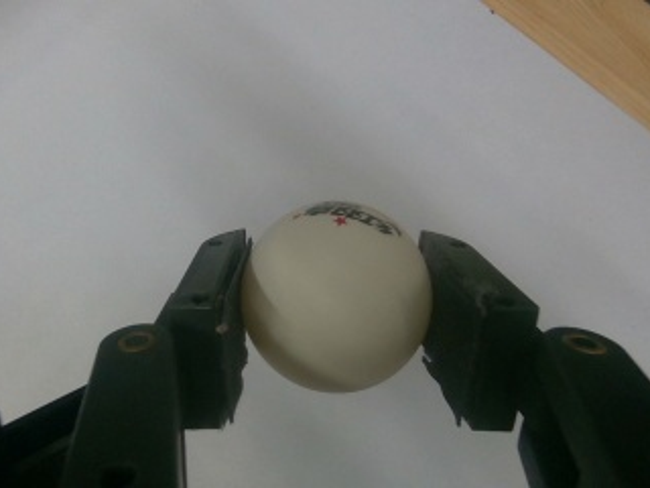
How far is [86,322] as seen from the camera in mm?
200

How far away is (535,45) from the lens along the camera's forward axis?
264 millimetres

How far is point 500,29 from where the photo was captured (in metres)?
0.26

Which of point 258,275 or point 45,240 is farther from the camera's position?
point 45,240

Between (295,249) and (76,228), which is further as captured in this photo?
(76,228)

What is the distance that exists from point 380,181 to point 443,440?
12.9 centimetres

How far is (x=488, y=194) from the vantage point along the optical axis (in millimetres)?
240

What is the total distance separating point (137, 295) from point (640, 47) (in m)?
0.34

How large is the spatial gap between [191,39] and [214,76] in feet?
0.08

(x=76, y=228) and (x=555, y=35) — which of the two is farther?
(x=555, y=35)

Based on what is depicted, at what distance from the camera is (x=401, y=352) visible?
81mm

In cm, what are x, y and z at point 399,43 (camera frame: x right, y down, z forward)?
(4.1, -11.3, 25.2)

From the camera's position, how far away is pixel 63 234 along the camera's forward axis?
0.21 m

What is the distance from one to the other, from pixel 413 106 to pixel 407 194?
1.98 inches

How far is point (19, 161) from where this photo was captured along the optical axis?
21.0 centimetres

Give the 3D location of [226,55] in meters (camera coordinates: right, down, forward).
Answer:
(-0.054, -0.103, 0.237)

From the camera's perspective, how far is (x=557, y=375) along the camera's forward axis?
64 mm

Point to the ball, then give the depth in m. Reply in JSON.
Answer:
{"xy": [338, 308], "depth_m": 0.073}
